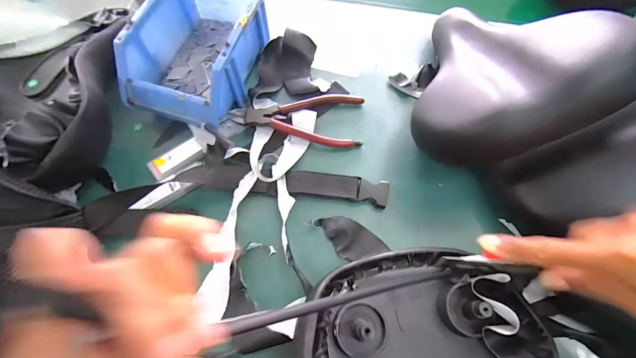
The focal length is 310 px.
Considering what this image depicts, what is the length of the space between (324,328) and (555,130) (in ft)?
0.769

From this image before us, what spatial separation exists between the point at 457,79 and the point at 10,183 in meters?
0.413

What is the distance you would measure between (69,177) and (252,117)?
0.215 metres

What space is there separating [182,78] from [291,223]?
0.234m

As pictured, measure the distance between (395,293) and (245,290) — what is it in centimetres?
13.7

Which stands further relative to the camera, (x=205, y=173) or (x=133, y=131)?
(x=133, y=131)

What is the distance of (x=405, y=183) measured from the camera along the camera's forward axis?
34.5 centimetres

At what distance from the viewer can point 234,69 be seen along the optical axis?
0.333 m

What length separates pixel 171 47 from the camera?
1.292 feet

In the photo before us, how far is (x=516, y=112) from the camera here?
0.791 ft

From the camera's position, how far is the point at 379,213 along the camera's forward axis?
0.329 metres

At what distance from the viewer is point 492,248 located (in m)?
0.233

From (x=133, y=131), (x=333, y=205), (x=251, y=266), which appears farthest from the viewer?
(x=133, y=131)

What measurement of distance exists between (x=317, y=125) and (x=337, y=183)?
0.080 m

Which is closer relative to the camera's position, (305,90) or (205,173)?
(205,173)

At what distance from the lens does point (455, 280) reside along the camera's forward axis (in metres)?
0.252

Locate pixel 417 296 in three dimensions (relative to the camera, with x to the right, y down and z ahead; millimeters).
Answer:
(83, 98, 257)

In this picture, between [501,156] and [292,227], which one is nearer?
[501,156]

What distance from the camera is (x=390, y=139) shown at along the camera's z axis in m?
0.365

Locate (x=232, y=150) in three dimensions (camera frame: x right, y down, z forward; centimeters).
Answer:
(-9.4, -3.1, 33.8)

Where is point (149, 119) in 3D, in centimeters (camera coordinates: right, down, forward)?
(-20.6, -7.3, 37.5)

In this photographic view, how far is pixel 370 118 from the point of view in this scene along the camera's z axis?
0.379 meters

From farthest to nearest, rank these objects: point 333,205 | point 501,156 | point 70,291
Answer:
point 333,205, point 501,156, point 70,291
